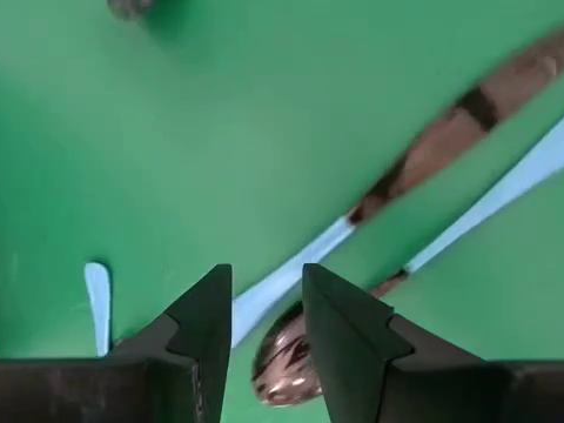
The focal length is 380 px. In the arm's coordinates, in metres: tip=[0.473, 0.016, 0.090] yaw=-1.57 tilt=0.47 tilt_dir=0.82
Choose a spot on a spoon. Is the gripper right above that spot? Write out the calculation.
Spoon: at (284, 376)
Where the gripper would land: (321, 247)
Gap right in the image: about -0.013 m
Gap up in the image: about -0.058 m
Image right, in the arm's axes = (cos(yaw), sin(yaw)) = (cos(-1.57), sin(-1.57)) = (0.001, -1.000)
Image up, in the arm's axes = (-sin(yaw), cos(yaw)) = (1.000, 0.001)
Move = gap right * image right + gap up * image up = -0.013 * (0.001, -1.000) + (-0.058) * (1.000, 0.001) = (-0.058, 0.013) m
New position = tip + move = (0.473, 0.016) + (-0.058, 0.013) = (0.415, 0.029) m
Length of the move = sqrt((-0.058)^2 + 0.013^2) = 0.059 m
Lined up (within 0.02 m)? 0.059 >= 0.02, so no
